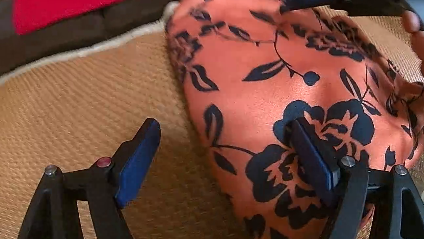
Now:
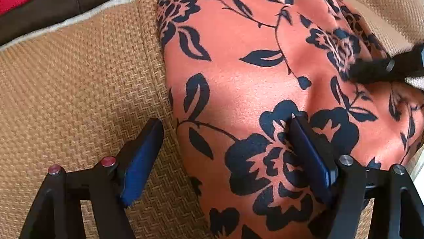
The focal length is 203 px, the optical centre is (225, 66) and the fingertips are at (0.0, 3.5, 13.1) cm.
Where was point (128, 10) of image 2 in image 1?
[159, 37]
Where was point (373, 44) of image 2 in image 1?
[373, 52]
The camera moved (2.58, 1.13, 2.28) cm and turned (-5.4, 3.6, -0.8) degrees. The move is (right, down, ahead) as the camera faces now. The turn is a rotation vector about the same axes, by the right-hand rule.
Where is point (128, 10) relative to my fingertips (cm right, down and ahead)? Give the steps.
In image 1: (159, 37)
Lens distortion: too large to triangulate
Estimated depth ~ 26.0 cm
Right of the camera ~ -13.9 cm
Down from the camera ~ -8.1 cm
From the fingertips = (right, down, depth) - fingertips = (-13.9, -8.1, 26.0) - (0.0, 3.5, 13.1) = (-13.9, -11.6, 12.9) cm
Would closing now pinch that exact spot? no
